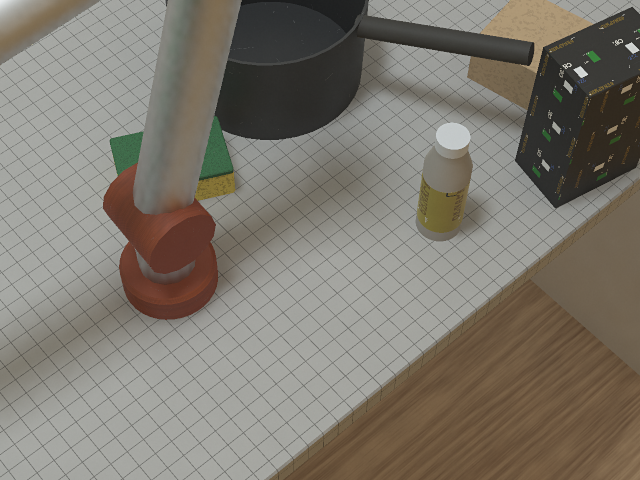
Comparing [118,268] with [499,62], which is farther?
[499,62]

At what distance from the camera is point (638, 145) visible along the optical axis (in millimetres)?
1114

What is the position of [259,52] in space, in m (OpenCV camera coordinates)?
(-0.065, -0.200, 1.228)

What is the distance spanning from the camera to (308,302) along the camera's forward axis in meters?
1.063

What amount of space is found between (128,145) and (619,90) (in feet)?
1.513

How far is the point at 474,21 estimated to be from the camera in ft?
4.140

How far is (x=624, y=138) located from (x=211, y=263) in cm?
40.5

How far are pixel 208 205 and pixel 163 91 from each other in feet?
0.880

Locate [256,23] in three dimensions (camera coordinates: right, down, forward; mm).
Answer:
(-69, -235, 1251)

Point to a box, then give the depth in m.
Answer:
[584, 110], 1.002 m

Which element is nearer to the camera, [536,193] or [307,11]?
[536,193]

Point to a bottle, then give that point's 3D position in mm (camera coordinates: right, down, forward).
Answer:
[445,184], at (112, -49, 1026)

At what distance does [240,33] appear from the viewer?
1.243 m

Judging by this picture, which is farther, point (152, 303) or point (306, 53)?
point (306, 53)

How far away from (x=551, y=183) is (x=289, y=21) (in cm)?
34.7

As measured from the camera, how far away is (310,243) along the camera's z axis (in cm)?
109.9

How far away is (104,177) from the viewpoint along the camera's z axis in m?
1.140

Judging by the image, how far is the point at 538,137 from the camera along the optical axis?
1093mm

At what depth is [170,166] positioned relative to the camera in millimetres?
911
